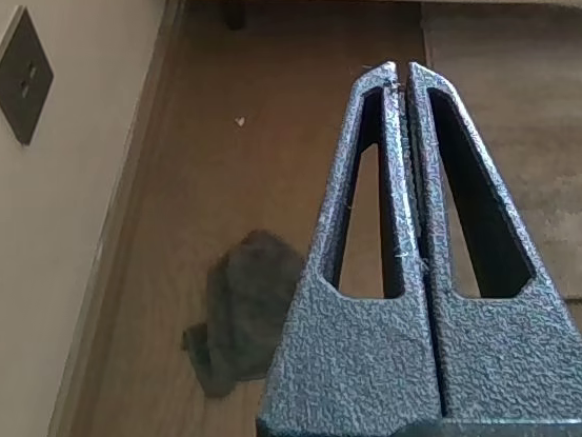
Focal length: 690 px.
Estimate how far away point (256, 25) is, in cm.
115.2
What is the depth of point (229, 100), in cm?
104.3
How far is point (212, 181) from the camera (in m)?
0.949
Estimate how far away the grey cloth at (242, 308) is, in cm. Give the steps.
Actual span ≈ 21.3 cm
Endpoints: (207, 396), (273, 234)
Span in pixels = sqrt((273 - 207)^2 + (396 - 234)^2) = 175 px
Depth = focal length * actual span / span in pixels = 690 * 21.3 / 175 = 84.0 cm
